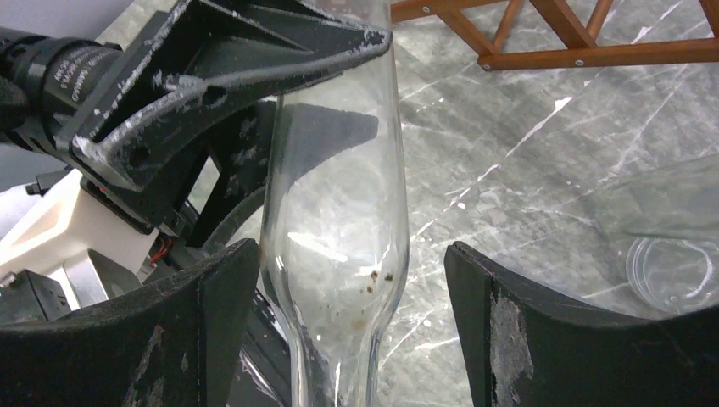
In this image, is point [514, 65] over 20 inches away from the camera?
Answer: no
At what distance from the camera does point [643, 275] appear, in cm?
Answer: 39.4 centimeters
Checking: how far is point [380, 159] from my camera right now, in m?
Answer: 0.157 meters
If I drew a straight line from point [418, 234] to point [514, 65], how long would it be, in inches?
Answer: 8.4 inches
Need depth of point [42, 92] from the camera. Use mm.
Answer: 156 millimeters
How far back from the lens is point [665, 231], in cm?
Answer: 39.5 centimeters
